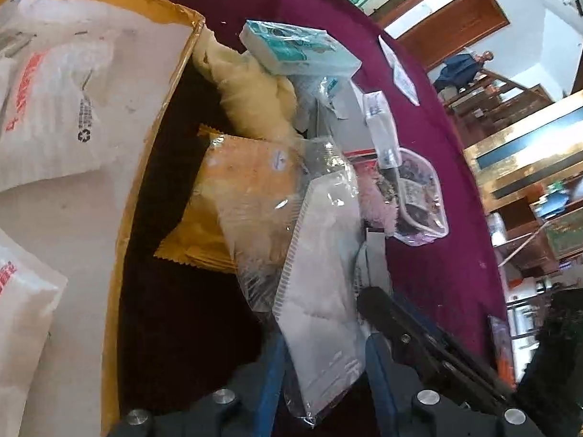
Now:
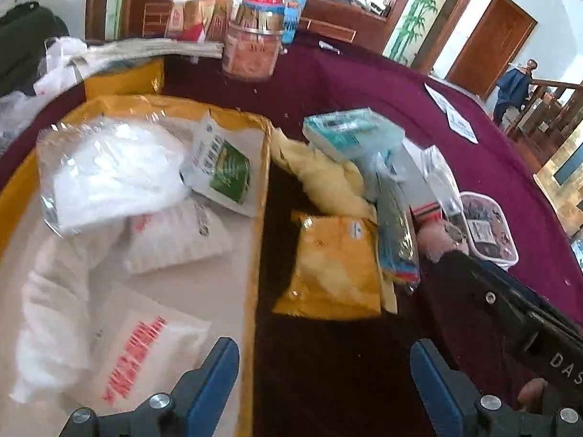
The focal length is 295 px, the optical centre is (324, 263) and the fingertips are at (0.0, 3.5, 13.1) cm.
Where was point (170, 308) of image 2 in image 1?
[24, 249]
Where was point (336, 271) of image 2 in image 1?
[243, 208]
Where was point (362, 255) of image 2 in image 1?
[279, 192]
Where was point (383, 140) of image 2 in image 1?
[335, 64]
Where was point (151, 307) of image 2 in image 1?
[3, 245]
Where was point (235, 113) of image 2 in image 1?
[166, 3]
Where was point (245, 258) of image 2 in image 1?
[128, 178]
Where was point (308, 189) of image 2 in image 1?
[228, 102]
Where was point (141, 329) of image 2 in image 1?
out of view
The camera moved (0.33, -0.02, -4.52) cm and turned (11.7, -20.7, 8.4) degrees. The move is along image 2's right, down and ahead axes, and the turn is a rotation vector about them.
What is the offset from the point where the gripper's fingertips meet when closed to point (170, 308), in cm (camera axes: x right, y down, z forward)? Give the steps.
Same point in image 1: (24, 249)
Lens distortion: too large to triangulate
Estimated depth ~ 14.9 cm
Right of the camera ~ -8.7 cm
Down from the camera ~ 2.6 cm
Offset = (right, down, depth) - fingertips = (-8.7, 2.6, 14.9) - (0.0, 3.5, 13.1) = (-8.7, -0.9, 1.8) cm
Is that point where the fingertips would close? no
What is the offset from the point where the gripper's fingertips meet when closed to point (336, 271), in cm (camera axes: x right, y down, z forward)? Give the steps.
Same point in image 1: (243, 208)
Lens distortion: too large to triangulate
Estimated depth ~ 18.1 cm
Right of the camera = (x - centre x) * depth / focal length = (336 - 324) * 18.1 / 295 = 0.7 cm
Down from the camera = (y - centre y) * depth / focal length = (271 - 263) * 18.1 / 295 = 0.5 cm
Offset = (right, down, depth) - fingertips = (0.7, 0.5, 18.1) - (0.0, 3.5, 13.1) = (0.7, -3.0, 5.0) cm
Is that point where the fingertips would close? no
